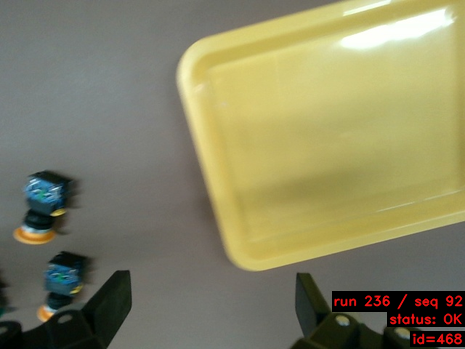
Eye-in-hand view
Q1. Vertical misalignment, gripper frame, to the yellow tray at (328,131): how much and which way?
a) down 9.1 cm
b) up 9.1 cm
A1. b)

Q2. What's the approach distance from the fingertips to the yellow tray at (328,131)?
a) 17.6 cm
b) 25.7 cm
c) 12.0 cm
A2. a)

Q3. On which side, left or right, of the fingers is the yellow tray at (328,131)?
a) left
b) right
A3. b)

